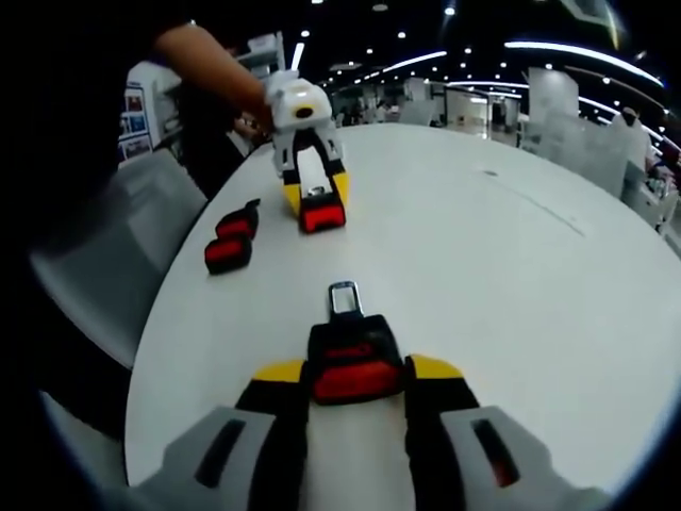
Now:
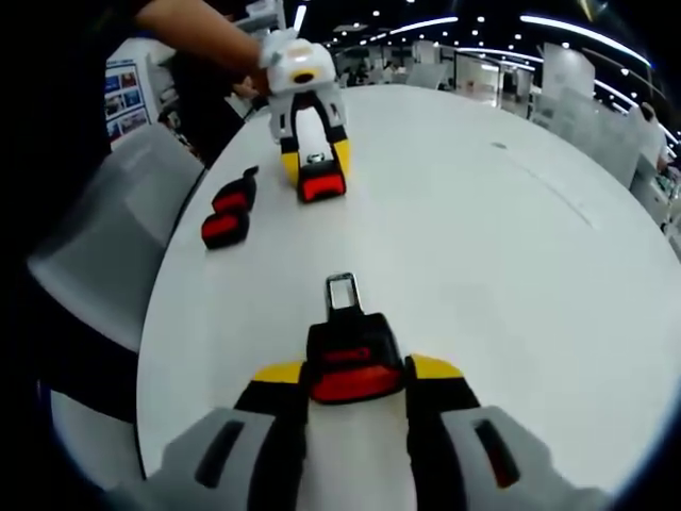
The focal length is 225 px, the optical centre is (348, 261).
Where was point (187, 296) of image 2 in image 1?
[188, 315]
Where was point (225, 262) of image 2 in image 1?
[227, 284]
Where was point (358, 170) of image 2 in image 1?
[355, 201]
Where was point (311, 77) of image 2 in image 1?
[311, 112]
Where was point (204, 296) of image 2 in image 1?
[205, 315]
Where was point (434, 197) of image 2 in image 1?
[430, 223]
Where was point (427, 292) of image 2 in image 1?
[427, 307]
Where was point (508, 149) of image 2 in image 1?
[498, 176]
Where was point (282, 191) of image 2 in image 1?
[284, 221]
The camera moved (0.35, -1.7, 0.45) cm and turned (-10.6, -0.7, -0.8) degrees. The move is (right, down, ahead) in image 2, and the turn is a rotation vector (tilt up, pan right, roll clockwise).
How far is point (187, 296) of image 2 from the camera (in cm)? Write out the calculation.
Match in image 1: (188, 315)
Lens distortion: too large to triangulate
Depth by eye ≈ 17.9 cm
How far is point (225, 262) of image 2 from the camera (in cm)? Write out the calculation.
Match in image 1: (227, 284)
Lens distortion: too large to triangulate
Depth by eye ≈ 20.4 cm
